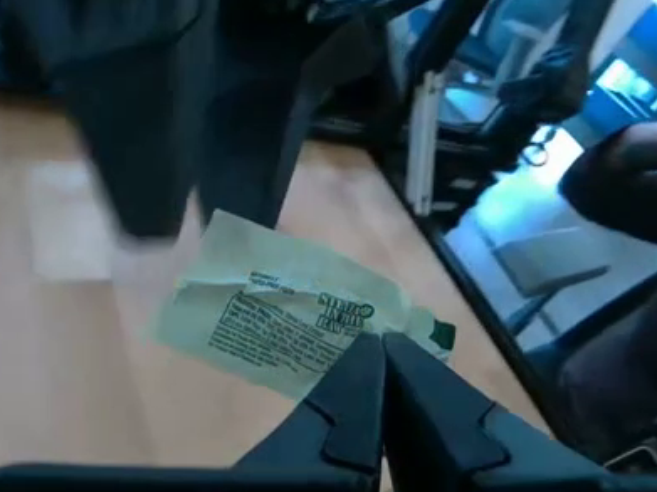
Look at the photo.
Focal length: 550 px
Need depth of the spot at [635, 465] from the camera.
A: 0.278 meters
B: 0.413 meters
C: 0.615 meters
B: 0.413 meters
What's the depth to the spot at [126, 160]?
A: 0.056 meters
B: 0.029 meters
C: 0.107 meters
C: 0.107 meters
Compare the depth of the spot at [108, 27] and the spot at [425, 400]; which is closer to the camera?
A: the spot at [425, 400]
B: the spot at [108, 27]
A: the spot at [425, 400]
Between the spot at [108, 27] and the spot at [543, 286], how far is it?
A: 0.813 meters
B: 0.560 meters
A: 0.813 meters
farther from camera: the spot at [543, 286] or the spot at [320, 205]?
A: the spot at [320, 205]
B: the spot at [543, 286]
B: the spot at [543, 286]
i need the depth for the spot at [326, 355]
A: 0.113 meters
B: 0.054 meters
A: 0.113 meters
